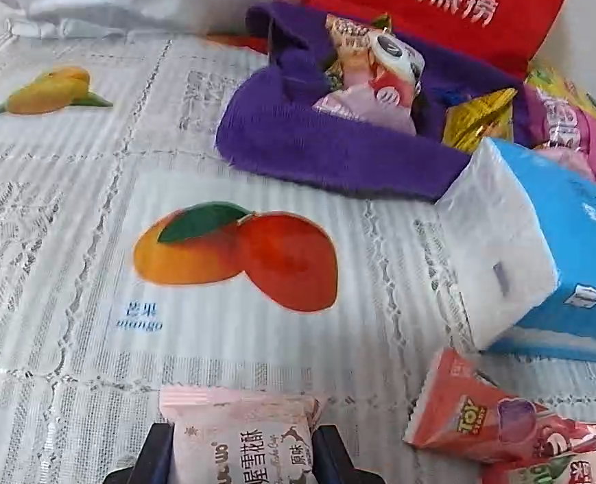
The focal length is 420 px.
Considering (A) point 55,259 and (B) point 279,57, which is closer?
(A) point 55,259

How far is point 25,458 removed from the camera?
9.4 cm

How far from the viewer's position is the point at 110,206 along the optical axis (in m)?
0.171

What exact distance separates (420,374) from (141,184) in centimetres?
14.5

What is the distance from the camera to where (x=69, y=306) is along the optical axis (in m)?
0.134

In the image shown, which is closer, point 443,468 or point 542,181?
point 443,468

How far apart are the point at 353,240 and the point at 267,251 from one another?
0.041 meters

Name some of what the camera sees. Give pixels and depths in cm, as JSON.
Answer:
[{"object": "purple towel", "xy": [319, 149], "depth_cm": 19.3}]

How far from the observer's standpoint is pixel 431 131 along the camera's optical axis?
28.0cm

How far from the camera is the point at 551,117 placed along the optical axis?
284mm

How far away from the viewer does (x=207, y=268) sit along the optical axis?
160 mm

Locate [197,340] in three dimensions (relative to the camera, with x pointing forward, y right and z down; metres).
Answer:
(0.139, -0.034, 0.033)

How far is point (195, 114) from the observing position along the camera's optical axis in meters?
0.233

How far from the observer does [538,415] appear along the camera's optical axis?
0.123 metres

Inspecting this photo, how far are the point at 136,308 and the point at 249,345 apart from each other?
4.3 centimetres

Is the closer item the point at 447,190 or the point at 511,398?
the point at 511,398

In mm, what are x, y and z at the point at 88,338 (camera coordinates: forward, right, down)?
(128, -71, 31)

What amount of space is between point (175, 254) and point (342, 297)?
68 mm
